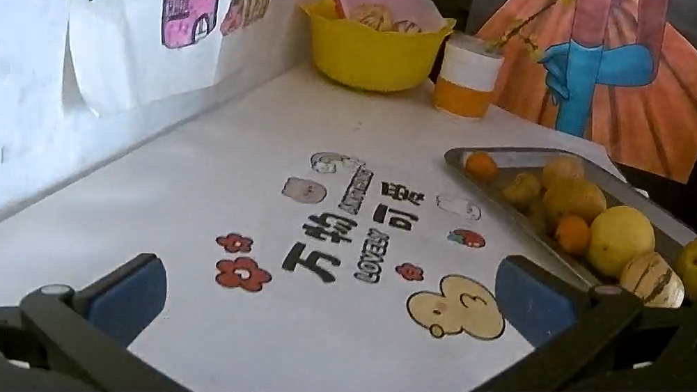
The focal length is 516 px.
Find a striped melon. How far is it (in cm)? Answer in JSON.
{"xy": [652, 277], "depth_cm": 27.8}
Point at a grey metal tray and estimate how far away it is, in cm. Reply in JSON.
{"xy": [522, 219], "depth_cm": 39.4}
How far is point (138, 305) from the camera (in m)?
0.112
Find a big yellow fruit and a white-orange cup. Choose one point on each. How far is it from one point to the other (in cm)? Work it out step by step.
Big yellow fruit: pixel (621, 240), depth ~ 32.4 cm
White-orange cup: pixel (467, 80), depth ~ 66.2 cm
Offset across the image ~ 15.0 cm
Depth offset = 66.2 - 32.4 = 33.8 cm
Distance = sqrt(offset across the image**2 + depth offset**2) = sqrt(15.0**2 + 33.8**2) = 37.0 cm
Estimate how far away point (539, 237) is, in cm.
36.8
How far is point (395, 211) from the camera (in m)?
0.389
